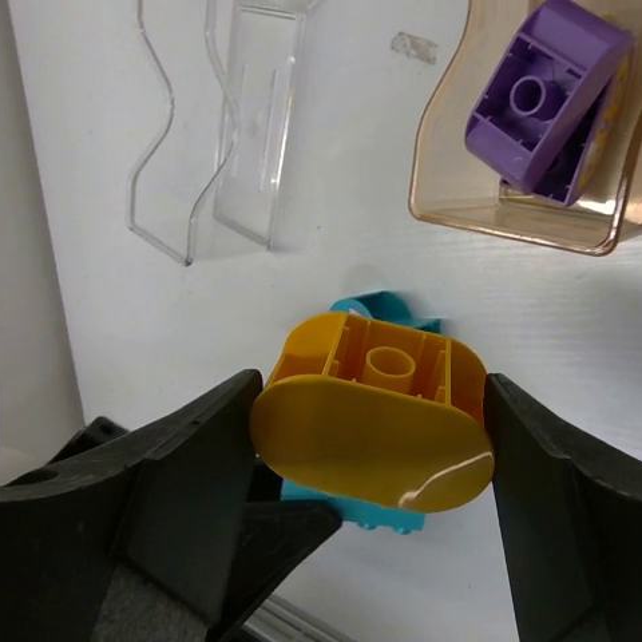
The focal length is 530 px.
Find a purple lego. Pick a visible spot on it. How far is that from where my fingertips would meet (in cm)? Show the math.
Where the fingertips would meet: at (372, 384), depth: about 14.9 cm
Purple lego: at (549, 83), depth: about 18.0 cm
Forward = object depth - fingertip depth = 18.0 - 14.9 = 3.1 cm
Right of the fingertips: about 6.0 cm
Down from the fingertips: about -10.0 cm
Total distance = sqrt(forward^2 + right^2 + down^2) = sqrt(3.1^2 + 6.0^2 + (-10.0)^2) = 12.1 cm
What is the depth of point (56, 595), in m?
0.062
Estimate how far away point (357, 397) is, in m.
0.119
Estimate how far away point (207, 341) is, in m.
0.435
